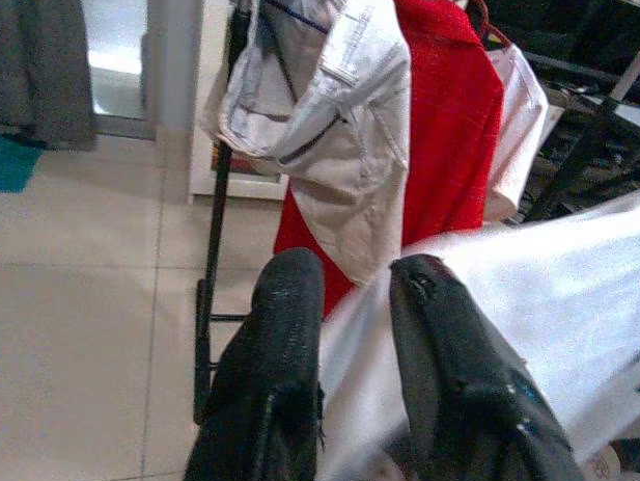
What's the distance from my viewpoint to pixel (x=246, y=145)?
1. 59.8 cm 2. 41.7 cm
1
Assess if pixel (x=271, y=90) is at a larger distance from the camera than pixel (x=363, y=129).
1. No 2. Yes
2
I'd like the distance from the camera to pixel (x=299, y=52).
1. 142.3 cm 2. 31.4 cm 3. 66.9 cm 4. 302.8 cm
3
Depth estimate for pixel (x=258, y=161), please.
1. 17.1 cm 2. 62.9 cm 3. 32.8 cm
2
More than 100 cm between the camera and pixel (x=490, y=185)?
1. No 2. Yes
1
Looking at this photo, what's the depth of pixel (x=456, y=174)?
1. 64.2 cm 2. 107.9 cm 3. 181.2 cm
1
